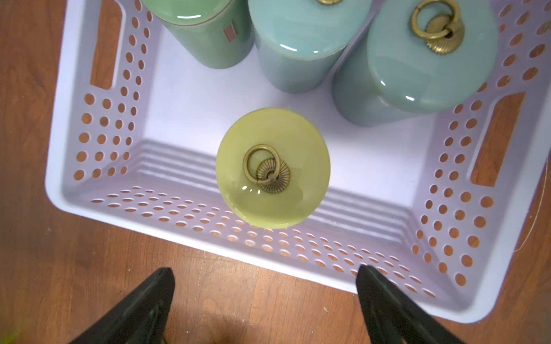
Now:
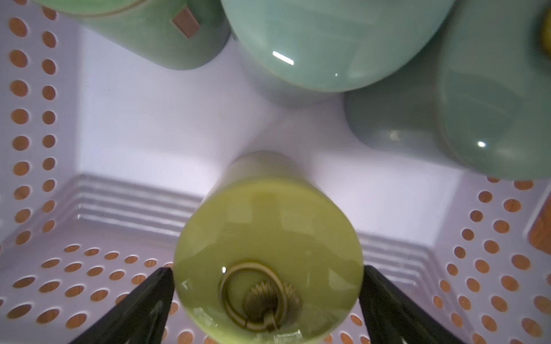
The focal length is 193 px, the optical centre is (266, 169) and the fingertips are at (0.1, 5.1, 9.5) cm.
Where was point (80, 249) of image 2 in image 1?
[140, 189]
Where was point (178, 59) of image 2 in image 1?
[218, 59]
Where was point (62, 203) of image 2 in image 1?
[133, 157]
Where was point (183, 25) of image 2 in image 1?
[228, 34]
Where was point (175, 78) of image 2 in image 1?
[213, 75]
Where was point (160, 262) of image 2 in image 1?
[195, 203]
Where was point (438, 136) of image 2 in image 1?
[384, 96]
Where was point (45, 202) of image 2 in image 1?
[125, 152]
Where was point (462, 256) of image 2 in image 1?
[430, 206]
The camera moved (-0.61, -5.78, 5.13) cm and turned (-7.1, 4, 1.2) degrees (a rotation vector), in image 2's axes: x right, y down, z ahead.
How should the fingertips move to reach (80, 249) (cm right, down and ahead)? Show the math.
In image 1: (140, 189)
Lens distortion: small
With the camera's turn undone = (140, 189) rotated by (7.1, -4, -1.2) degrees = (121, 168)
Parallax in y = 168 - 249 = -81 px
Pixels from centre = 168 - 169 = -1 px
Depth = (focal length × move down - pixels from centre × move ahead) / parallax = (193 × (-5.78) - (-1) × 5.13) / (-81) = (-1115.54 - (-5.13)) / (-81) = -1110.41 / (-81) = 13.7 cm
Right of the camera ≈ -13.2 cm
Down from the camera ≈ 5.3 cm
From the fingertips = (right, down, depth) - fingertips = (-13.2, 5.3, 13.7) - (0.1, 5.1, 9.5) = (-13.3, 0.2, 4.2) cm
Is that point where the fingertips would close? no
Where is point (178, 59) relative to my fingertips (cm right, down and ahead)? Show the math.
In image 1: (218, 59)
Lens distortion: small, but non-square pixels can throw off triangulation
Depth ≈ 11.7 cm
Right of the camera ≈ -5.3 cm
Down from the camera ≈ -6.2 cm
From the fingertips = (right, down, depth) - fingertips = (-5.3, -6.2, 11.7) - (0.1, 5.1, 9.5) = (-5.4, -11.3, 2.2) cm
Is that point where the fingertips would close? no
